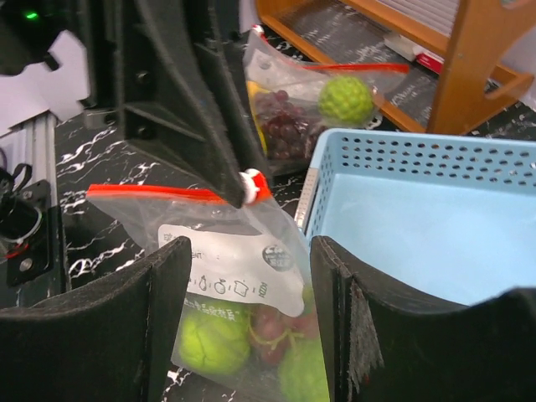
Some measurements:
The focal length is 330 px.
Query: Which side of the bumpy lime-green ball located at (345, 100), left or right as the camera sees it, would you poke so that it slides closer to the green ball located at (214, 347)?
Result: right
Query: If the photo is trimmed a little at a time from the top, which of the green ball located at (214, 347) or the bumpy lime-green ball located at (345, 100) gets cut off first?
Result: the bumpy lime-green ball
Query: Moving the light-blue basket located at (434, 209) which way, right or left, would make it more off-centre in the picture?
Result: right
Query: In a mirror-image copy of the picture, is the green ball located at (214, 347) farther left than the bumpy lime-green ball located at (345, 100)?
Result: no
